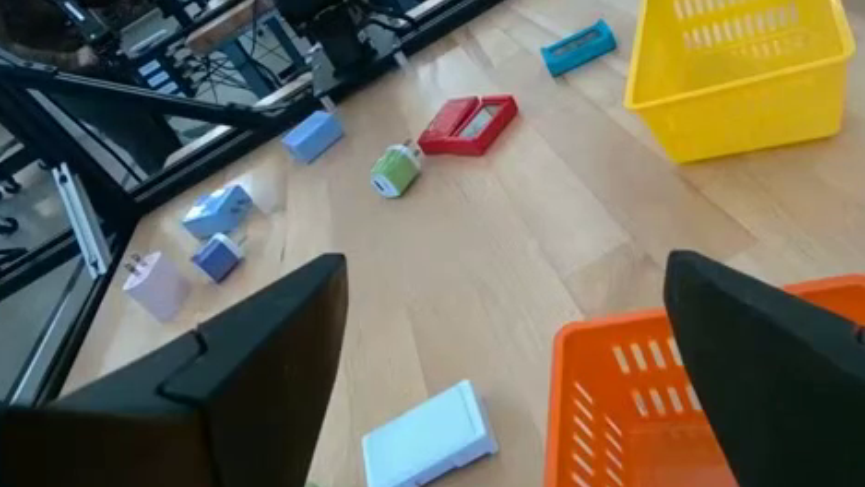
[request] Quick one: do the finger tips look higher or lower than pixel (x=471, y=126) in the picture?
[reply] lower
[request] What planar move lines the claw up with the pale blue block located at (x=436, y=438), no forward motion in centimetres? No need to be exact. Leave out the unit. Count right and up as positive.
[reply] [-2, -15]
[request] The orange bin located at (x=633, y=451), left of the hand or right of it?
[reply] right
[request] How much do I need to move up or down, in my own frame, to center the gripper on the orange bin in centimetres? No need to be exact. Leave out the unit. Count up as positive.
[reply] -14
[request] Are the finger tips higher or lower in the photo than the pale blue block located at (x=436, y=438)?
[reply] higher
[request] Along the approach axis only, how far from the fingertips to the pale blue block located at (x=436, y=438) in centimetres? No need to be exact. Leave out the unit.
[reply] 12
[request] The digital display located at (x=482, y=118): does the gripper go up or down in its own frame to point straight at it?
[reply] down
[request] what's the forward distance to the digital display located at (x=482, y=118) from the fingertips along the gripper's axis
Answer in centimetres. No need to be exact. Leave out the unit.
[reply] 40
